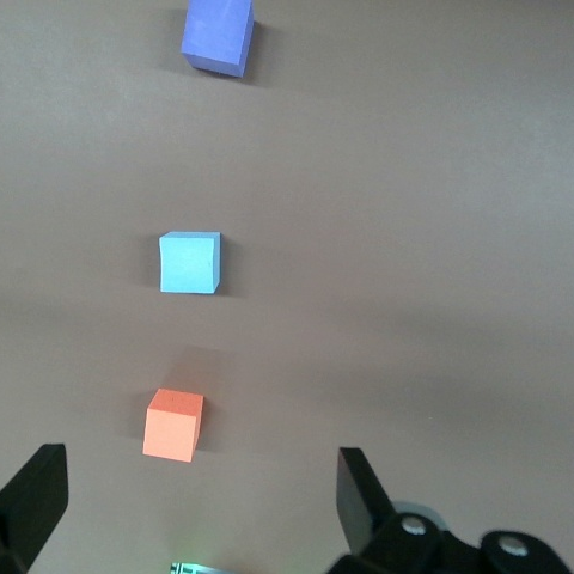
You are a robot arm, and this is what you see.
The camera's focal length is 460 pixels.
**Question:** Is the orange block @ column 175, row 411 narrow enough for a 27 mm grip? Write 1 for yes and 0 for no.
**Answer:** 0

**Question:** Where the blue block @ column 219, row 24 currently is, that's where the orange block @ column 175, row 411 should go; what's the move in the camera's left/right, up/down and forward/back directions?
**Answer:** 57 mm to the right, 406 mm up, 108 mm back

